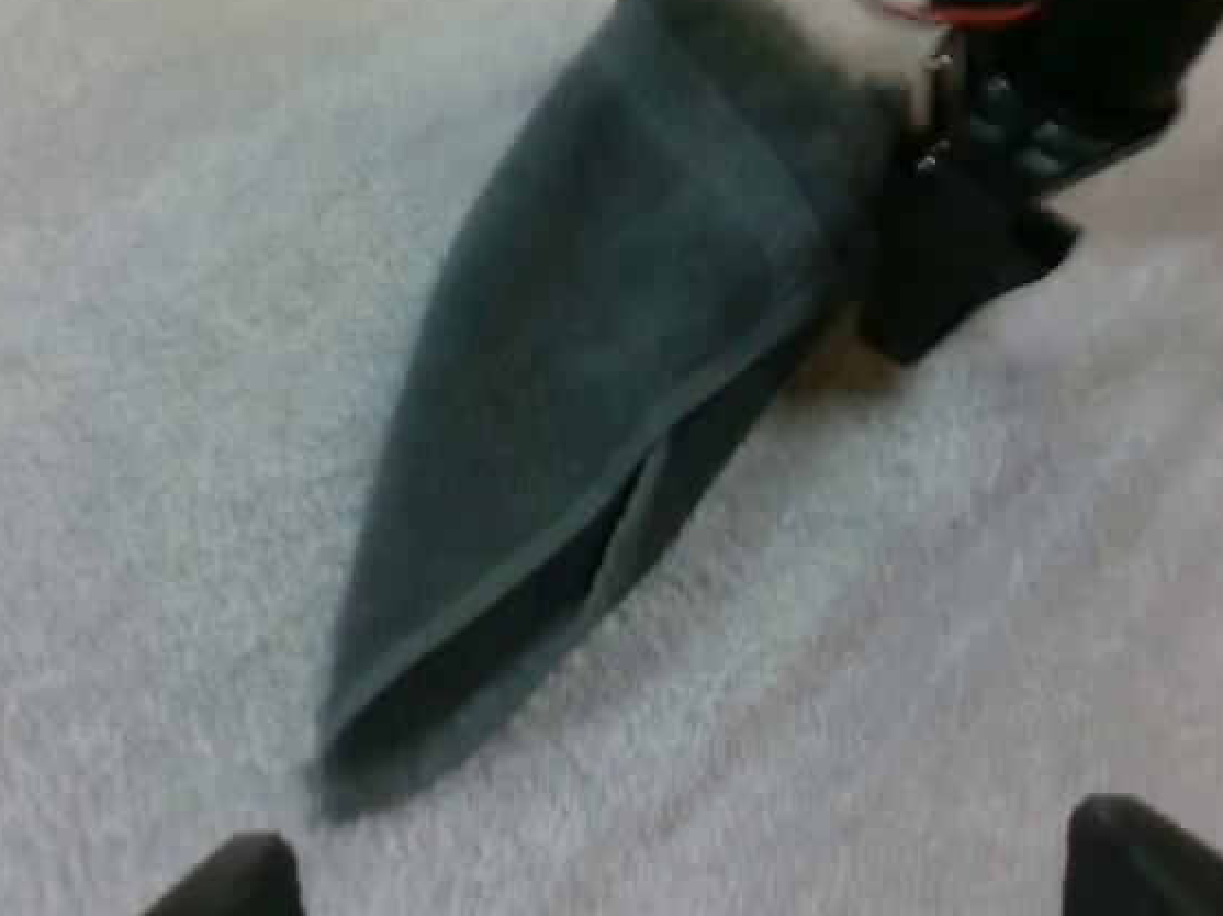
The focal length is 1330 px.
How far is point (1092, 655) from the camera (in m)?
0.354
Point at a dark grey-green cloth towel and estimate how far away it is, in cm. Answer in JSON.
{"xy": [664, 240], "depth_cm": 35.5}
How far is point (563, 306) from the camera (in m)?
0.359
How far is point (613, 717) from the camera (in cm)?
31.8
